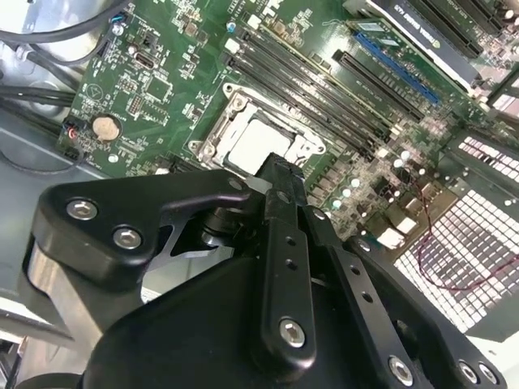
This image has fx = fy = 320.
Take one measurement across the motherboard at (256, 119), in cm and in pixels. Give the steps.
Physical size: about 30.4 cm
Endpoints: (66, 119), (495, 119)
Apparent size = 495 - 66 = 429 px
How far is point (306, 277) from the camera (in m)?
0.083
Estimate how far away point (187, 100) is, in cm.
25.7
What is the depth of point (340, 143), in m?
0.283
